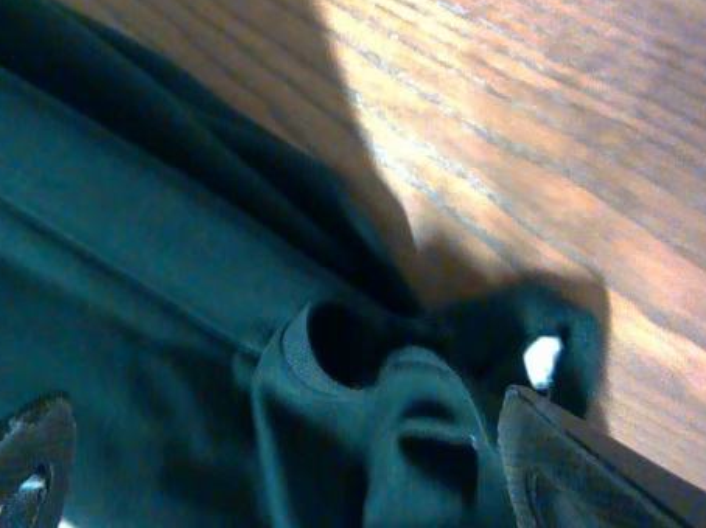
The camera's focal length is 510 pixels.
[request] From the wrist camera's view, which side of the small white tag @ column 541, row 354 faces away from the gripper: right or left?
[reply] Right
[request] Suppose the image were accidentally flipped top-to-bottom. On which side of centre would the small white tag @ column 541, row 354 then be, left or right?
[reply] Right
